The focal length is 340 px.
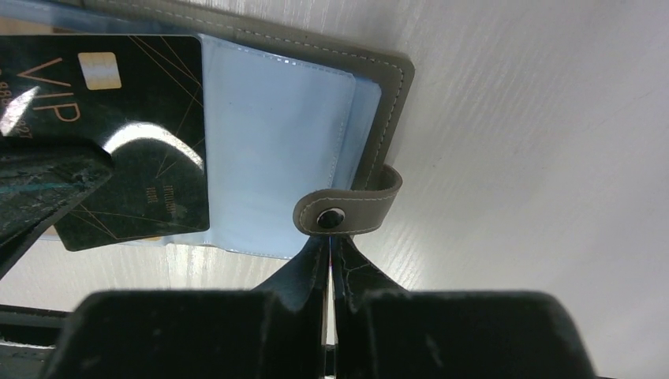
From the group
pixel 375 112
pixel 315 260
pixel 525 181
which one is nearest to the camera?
pixel 315 260

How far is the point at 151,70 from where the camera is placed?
0.10 meters

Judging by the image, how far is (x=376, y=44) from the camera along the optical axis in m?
0.11

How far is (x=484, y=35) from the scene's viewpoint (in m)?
0.11

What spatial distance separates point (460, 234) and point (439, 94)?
7.3 cm

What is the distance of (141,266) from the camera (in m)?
0.17

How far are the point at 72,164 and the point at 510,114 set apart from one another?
14.9 cm

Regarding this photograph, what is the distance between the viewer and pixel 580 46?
4.36 inches

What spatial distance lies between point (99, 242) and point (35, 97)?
62 millimetres

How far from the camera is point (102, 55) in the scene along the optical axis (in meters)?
0.10

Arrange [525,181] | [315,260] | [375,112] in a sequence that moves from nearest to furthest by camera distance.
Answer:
[315,260], [375,112], [525,181]

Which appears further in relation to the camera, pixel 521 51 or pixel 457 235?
pixel 457 235

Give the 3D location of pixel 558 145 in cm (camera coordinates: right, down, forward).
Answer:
(8.9, -1.8, 13.3)

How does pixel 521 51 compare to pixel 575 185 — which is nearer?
pixel 521 51

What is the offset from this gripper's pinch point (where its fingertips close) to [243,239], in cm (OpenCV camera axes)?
(-4.0, 0.6, 0.8)

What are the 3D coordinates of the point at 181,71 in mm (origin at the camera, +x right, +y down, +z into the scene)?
(-47, -37, 106)

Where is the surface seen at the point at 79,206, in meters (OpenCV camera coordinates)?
(-0.092, 0.006, 0.122)

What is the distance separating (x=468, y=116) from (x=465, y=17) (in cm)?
3.4

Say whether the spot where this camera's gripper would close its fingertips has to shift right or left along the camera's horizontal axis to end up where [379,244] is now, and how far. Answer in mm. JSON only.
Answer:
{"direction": "right", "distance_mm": 24}

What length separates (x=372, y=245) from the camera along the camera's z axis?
166 millimetres

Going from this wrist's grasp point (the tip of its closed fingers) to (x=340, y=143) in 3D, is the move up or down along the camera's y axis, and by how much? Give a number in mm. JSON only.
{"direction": "up", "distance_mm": 34}

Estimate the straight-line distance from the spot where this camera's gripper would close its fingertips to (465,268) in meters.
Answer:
0.08

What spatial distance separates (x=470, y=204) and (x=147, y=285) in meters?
0.17

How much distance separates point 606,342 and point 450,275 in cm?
13.9

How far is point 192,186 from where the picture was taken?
0.13 metres

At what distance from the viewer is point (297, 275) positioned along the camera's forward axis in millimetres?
88
